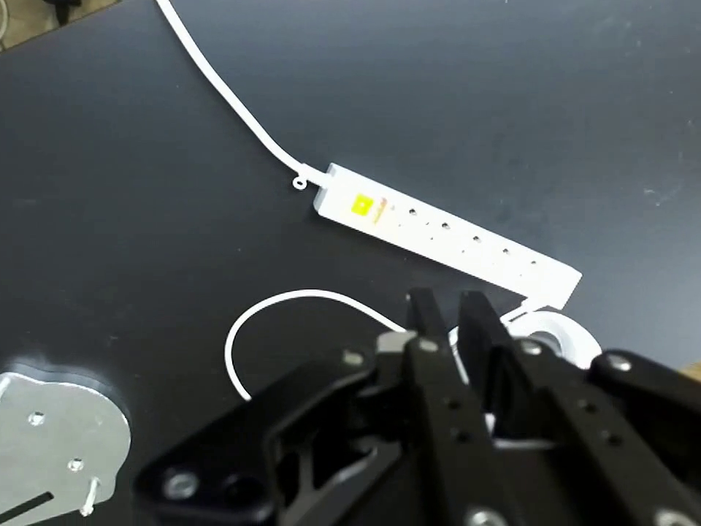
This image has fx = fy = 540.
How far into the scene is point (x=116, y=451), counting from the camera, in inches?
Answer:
about 23.3in
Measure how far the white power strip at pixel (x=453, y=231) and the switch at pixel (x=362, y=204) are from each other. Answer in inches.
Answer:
about 4.3in
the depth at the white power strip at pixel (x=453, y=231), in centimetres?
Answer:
about 58.1cm
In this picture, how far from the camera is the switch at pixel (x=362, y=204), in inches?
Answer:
about 21.4in
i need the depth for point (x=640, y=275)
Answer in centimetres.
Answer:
about 69.5cm
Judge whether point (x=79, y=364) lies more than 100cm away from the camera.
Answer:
no
